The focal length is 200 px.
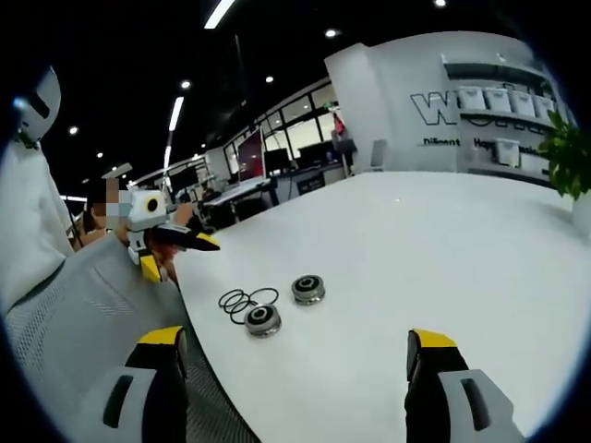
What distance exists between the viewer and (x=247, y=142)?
86.3cm

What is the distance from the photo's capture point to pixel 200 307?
0.268 meters

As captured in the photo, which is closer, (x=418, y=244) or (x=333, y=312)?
(x=333, y=312)

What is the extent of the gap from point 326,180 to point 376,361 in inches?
95.55

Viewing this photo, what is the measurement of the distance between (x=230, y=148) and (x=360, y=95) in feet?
12.488

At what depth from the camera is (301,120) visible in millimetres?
3443

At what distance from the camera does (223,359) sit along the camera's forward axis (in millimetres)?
171

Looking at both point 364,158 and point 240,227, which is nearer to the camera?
point 240,227

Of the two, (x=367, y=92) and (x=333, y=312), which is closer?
(x=333, y=312)

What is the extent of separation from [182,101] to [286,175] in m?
2.511

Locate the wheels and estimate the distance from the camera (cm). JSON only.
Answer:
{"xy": [263, 319], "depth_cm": 19.6}

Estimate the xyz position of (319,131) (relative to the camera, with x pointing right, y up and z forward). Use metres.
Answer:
(0.401, 1.967, 3.314)

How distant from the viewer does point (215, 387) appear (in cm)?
14.3

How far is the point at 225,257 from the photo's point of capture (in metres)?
0.435

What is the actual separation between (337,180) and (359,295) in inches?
96.56

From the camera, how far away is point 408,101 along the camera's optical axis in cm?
162.7

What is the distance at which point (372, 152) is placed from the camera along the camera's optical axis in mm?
2152

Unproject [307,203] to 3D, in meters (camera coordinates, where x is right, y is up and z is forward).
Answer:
(0.038, 0.118, 0.719)
